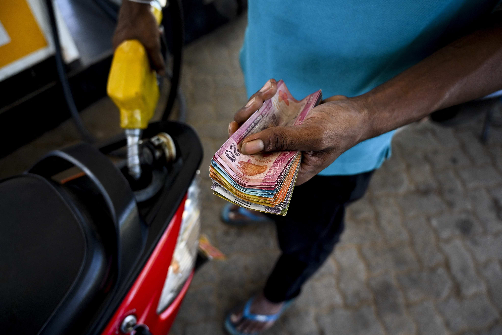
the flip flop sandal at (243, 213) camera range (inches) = 38
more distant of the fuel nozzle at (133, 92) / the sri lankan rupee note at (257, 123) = fuel nozzle
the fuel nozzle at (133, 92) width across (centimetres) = 7
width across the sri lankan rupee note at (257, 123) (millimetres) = 64
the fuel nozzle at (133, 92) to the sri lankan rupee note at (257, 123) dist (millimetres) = 223
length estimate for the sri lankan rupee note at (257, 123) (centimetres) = 13
